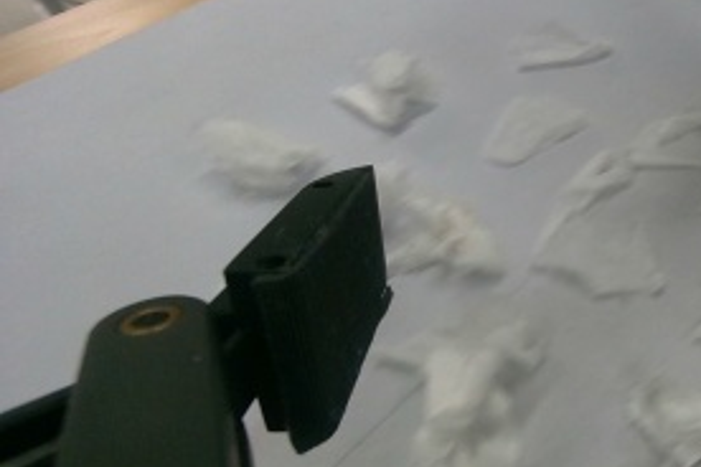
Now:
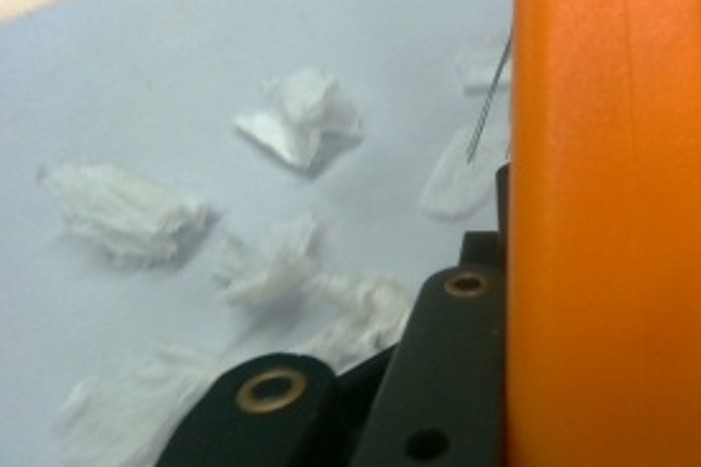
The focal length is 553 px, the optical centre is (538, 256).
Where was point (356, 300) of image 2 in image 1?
[433, 218]
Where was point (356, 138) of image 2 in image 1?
[430, 104]
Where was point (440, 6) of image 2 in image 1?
[498, 3]
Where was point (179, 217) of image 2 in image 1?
[294, 157]
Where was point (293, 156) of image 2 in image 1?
[380, 117]
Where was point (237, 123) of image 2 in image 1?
[335, 94]
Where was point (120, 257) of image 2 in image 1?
[251, 189]
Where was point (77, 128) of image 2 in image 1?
[213, 98]
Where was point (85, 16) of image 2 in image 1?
[215, 17]
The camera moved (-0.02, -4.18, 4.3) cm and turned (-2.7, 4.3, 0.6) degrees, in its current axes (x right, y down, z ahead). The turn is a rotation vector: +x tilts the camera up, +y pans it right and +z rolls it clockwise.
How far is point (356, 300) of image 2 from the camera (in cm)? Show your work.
Match in image 1: (433, 218)
Lens distortion: small
Without the rotation = (433, 218) rotated by (2.7, -4.3, -0.6) degrees = (388, 192)
Parallax in y = 192 - 300 = -108 px
Pixels from centre = 192 - 256 = -64 px
Depth = (focal length * move down - pixels from centre * move ahead) / parallax = (553 * (-4.18) - (-64) * 4.3) / (-108) = (-2311.54 - (-275.2)) / (-108) = -2036.34 / (-108) = 18.9 cm
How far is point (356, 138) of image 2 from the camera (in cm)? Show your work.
Match in image 1: (430, 104)
Lens distortion: small
Without the rotation = (430, 104) rotated by (2.7, -4.3, -0.6) degrees = (382, 74)
Parallax in y = 74 - 138 = -64 px
Pixels from centre = 74 - 256 = -182 px
Depth = (focal length * move down - pixels from centre * move ahead) / parallax = (553 * (-4.18) - (-182) * 4.3) / (-64) = (-2311.54 - (-782.6)) / (-64) = -1528.94 / (-64) = 23.9 cm
